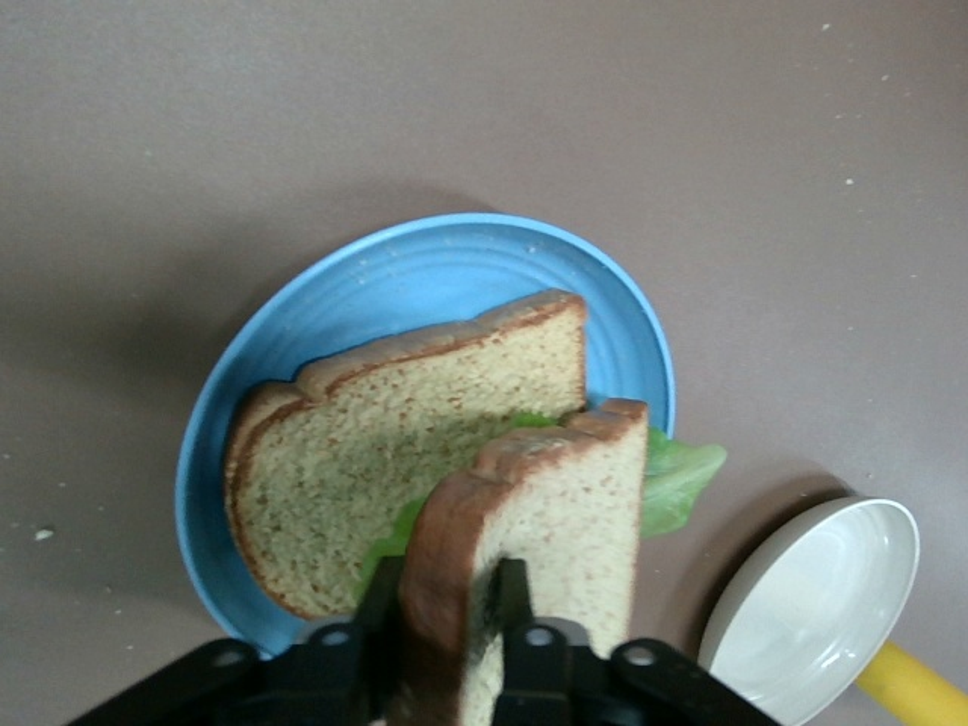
How far ahead of the fingertips is the bottom slice seen at (380, 454), measured along the gripper's pointing direction? 0.049 m
Need the left-right offset of the bottom slice seen at (380, 454) wrt the fingertips. Left by 0.029 m
Specify the displacement of the fingertips to the top slice seen at (545, 561), resolved along the gripper's left-right, up-down and forward-back axes. Right by 0.026 m; up by 0.008 m; forward by 0.000 m
gripper cam: up or down to line up with the bottom slice seen at (380, 454)? Up
